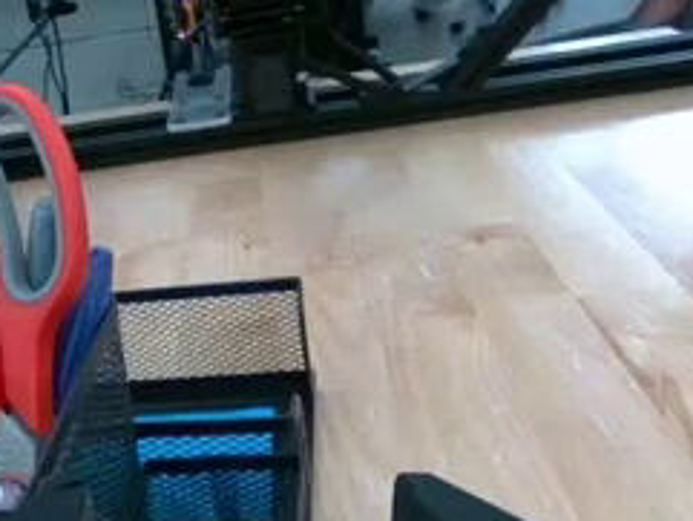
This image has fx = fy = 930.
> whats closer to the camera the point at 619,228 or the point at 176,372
point at 176,372
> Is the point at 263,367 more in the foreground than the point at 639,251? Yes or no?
yes
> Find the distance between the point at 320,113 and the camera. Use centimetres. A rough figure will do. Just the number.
74
